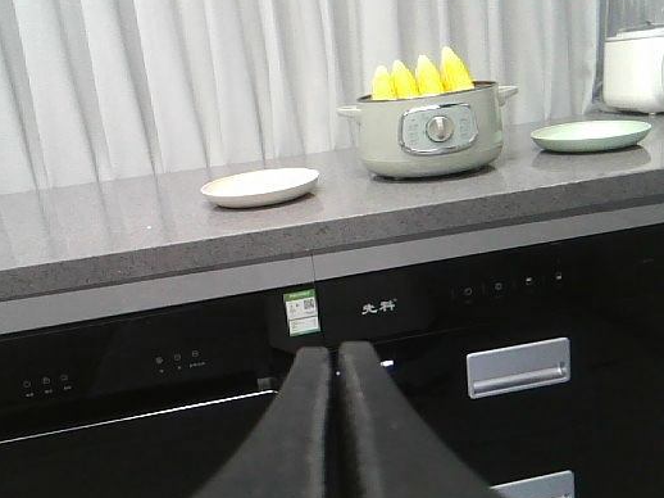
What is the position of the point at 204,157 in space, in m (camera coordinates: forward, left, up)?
(1.466, 0.295, 0.212)

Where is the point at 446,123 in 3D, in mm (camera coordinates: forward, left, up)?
(967, -176, 191)

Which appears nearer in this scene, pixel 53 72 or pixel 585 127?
pixel 585 127

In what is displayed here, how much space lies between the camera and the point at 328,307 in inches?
36.23

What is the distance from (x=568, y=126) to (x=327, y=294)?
0.65 metres

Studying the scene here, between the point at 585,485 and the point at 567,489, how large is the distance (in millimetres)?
31

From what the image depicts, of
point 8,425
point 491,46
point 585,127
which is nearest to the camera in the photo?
point 8,425

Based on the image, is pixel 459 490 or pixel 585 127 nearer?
pixel 459 490

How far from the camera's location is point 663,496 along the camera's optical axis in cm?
111.0

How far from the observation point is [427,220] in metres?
0.89

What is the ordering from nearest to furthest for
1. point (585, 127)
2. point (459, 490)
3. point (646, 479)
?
point (459, 490)
point (646, 479)
point (585, 127)

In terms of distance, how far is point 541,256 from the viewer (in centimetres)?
94.7

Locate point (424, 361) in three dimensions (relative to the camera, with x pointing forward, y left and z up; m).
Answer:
(0.967, -0.141, -0.170)

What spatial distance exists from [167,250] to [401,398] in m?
0.79

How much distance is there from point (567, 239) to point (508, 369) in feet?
0.72

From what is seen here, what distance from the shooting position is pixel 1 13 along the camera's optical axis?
1335 mm

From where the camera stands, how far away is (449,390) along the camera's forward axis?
98.8cm

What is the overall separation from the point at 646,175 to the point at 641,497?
56.5cm

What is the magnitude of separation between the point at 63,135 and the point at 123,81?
0.18m

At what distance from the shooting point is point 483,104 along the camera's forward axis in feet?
3.27

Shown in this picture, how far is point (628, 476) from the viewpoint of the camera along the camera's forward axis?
1.09 metres

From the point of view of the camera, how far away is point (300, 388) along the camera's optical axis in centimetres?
9.8

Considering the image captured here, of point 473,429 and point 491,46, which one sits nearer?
point 473,429
